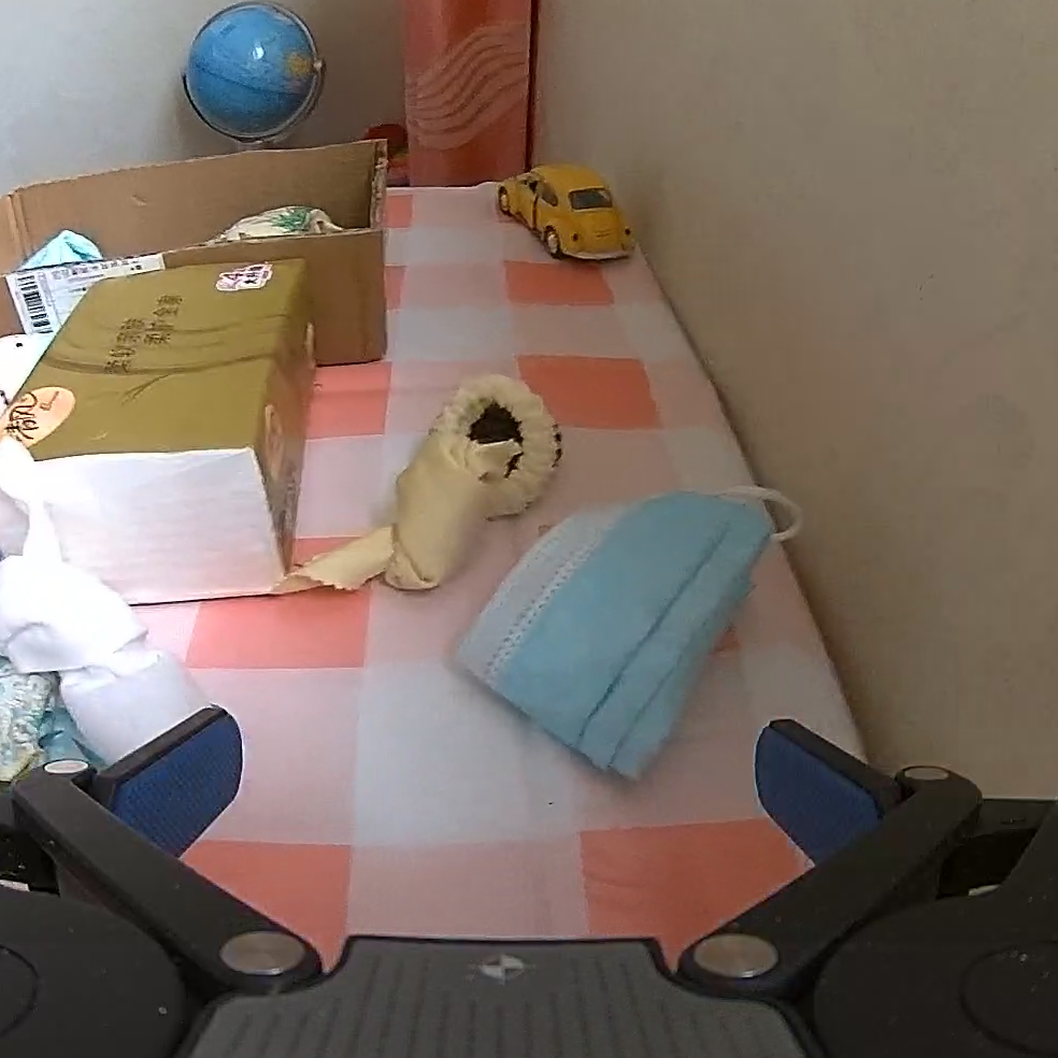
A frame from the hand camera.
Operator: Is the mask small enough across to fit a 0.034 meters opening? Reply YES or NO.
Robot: NO
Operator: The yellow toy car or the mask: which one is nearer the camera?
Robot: mask
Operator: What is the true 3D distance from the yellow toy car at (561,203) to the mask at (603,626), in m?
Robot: 0.313
